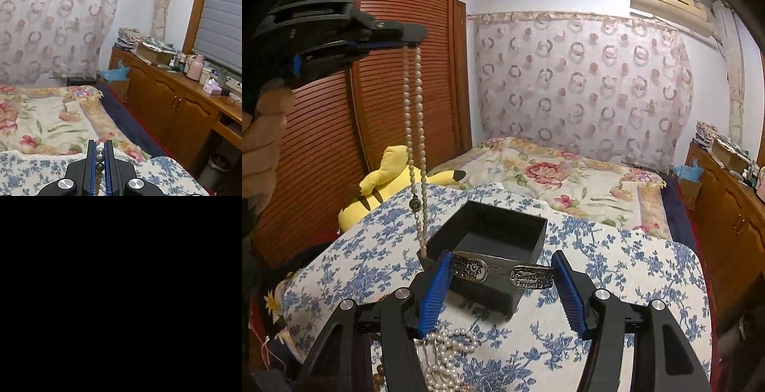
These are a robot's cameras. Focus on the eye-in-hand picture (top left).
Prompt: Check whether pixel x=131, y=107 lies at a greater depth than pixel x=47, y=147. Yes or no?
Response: Yes.

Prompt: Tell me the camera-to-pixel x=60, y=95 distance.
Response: About 1.35m.

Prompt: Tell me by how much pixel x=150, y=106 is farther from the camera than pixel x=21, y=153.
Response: About 1.10m.

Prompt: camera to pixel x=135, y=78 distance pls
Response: About 2.02m.

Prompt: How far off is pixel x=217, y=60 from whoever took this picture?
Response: About 1.74m.

